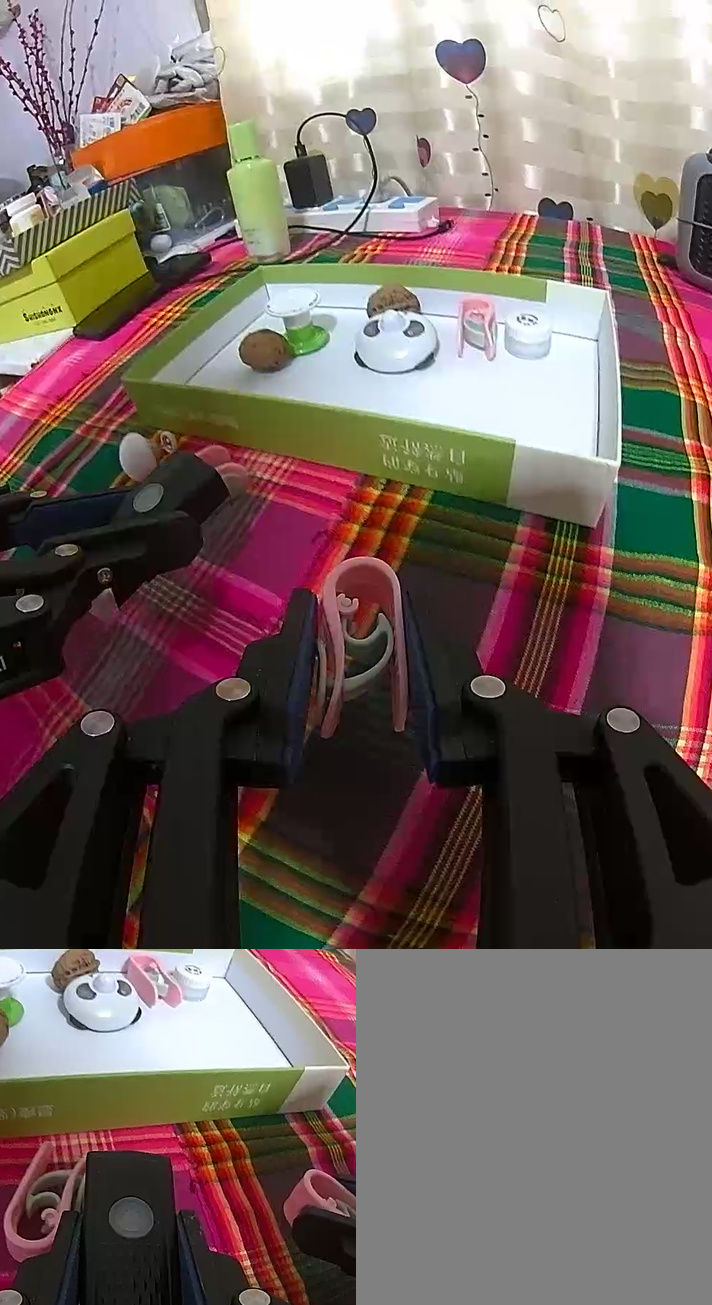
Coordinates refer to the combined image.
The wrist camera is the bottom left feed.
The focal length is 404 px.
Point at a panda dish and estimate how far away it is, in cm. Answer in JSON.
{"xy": [100, 1000], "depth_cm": 22.4}
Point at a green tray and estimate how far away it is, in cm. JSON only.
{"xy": [63, 1101], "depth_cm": 16.3}
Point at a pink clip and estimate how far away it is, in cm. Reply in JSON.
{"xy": [33, 1212], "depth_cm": 14.1}
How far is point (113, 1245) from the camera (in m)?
0.10
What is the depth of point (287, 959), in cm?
38.3
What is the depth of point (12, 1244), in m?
0.12
